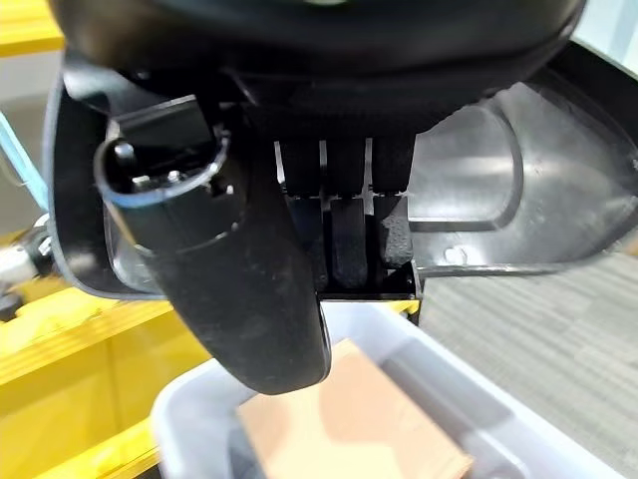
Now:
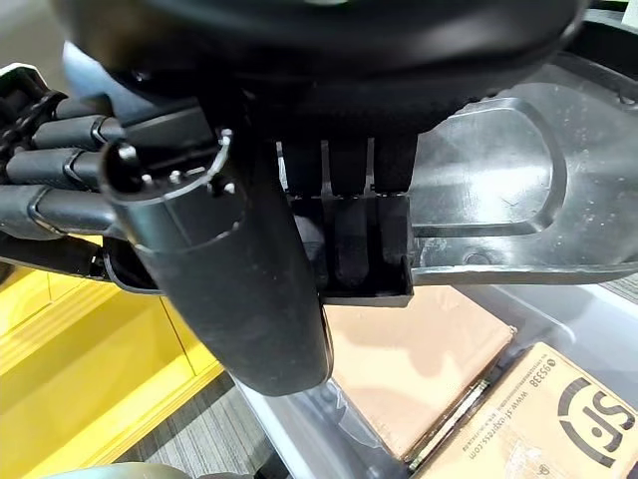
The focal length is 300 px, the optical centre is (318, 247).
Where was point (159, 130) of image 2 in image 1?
on the gripper
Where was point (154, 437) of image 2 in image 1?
out of view
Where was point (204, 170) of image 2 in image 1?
on the gripper
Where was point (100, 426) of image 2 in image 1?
out of view
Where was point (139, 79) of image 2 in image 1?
on the gripper
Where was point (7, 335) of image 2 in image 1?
out of view
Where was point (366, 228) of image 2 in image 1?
moved
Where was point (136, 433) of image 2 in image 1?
out of view
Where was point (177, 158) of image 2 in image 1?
on the gripper
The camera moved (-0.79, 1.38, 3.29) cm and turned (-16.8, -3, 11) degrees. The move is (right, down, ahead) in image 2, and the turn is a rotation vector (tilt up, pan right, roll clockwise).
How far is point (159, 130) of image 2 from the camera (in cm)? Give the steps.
In image 1: it moves with the camera, so can't triangulate
Estimated depth: about 5.7 cm
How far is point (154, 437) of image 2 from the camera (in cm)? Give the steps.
In image 1: out of view, so can't triangulate
Estimated depth: about 81.2 cm
